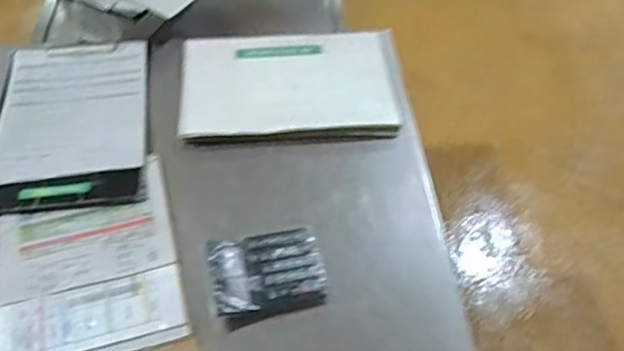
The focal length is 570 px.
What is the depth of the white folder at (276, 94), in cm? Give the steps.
Opposite edges: (180, 91), (394, 84)
Actual size ≈ 35.1 cm
Apparent size = √((394 − 180)² + (91 − 84)²) = 214 px
Distance from the camera = focal length × actual size / apparent size = 570 × 35.1 / 214 = 93.5 cm
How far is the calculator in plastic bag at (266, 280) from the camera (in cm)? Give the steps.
Opposite edges: (211, 288), (326, 270)
Actual size ≈ 14.8 cm
Apparent size = √((326 − 211)² + (288 − 270)²) = 116 px
Distance from the camera = focal length × actual size / apparent size = 570 × 14.8 / 116 = 72.7 cm
